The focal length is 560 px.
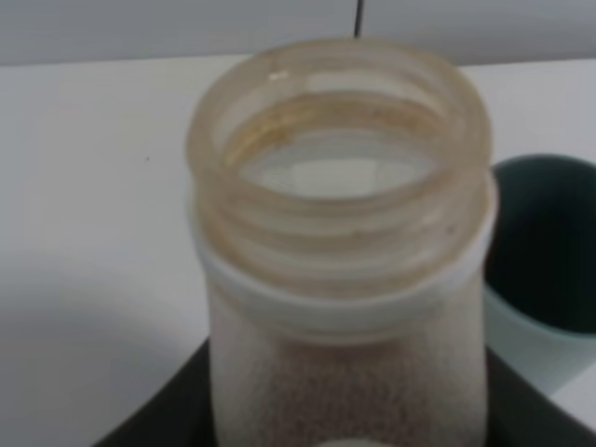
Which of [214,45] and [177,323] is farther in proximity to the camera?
[214,45]

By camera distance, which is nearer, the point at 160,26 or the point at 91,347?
the point at 91,347

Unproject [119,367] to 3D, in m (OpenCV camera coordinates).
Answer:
(-0.072, 0.060, 0.231)

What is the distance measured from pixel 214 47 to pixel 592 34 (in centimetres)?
25.4

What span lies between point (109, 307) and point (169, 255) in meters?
0.035

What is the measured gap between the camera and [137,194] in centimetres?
29.1

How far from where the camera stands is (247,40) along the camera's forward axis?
361 millimetres

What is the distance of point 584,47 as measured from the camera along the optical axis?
1.292 feet

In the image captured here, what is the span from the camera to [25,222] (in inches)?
10.93

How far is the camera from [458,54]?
0.389 metres

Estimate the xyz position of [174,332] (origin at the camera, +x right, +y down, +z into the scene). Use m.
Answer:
(-0.052, 0.048, 0.242)

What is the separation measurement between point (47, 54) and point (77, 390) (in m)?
0.223

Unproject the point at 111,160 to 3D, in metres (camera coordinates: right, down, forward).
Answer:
(-0.100, -0.032, 0.306)

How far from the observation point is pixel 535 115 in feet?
1.131

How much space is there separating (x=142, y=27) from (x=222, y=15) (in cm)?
4.9

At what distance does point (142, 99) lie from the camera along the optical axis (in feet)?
1.111

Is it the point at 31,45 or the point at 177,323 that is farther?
the point at 31,45

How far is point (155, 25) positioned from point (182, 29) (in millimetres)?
17

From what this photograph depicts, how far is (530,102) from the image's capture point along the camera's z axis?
1.156 feet

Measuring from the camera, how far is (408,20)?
366 mm
